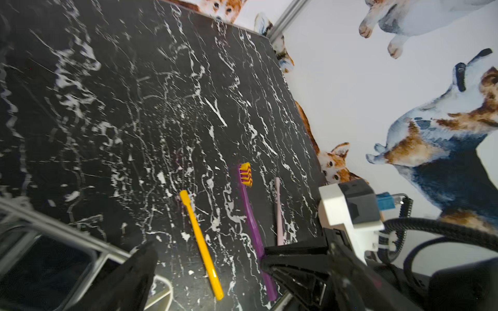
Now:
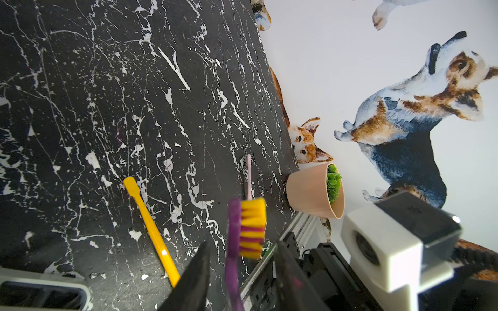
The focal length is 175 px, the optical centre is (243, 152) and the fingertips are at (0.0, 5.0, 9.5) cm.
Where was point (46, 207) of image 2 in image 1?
[134, 207]
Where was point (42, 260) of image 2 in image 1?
[129, 244]
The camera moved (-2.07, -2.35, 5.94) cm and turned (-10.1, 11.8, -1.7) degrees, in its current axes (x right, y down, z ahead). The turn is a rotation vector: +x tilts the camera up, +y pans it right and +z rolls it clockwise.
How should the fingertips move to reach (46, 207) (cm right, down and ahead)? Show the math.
Same point in image 1: (134, 207)
Lens distortion: small
With the camera's turn undone = (134, 207) rotated by (10.1, -11.8, 1.7) degrees = (81, 177)
Shift in x = 81 - 46 = 35 px
Pixels from centre = 81 - 243 = -162 px
Depth = (focal length * move right - pixels from centre * move ahead) / shift = (175 * (-2.07) - (-162) * 5.94) / 35 = (-362.25 - (-962.28)) / 35 = 600.03 / 35 = 17.1 cm
Right of the camera ~ -19.4 cm
Down from the camera ~ 5.2 cm
From the fingertips = (right, down, depth) - fingertips = (-19.4, 5.2, 17.1) - (0.0, 5.0, 9.5) = (-19.4, 0.2, 7.6) cm
Between the fingers? no
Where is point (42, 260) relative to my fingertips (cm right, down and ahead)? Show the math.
Same point in image 1: (129, 244)
Lens distortion: small
With the camera's turn undone = (129, 244) rotated by (10.1, -11.8, 1.7) degrees = (79, 215)
Shift in y = 215 - 260 = -45 px
Pixels from centre = 215 - 152 = 63 px
Depth = (focal length * move down - pixels from centre * move ahead) / shift = (175 * (-2.35) - 63 * 5.94) / (-45) = (-411.25 - 374.22) / (-45) = -785.47 / (-45) = 17.5 cm
Right of the camera ~ -20.3 cm
Down from the camera ~ 10.3 cm
From the fingertips = (right, down, depth) - fingertips = (-20.3, 10.3, 17.5) - (0.0, 5.0, 9.5) = (-20.3, 5.3, 8.0) cm
Between the fingers? no
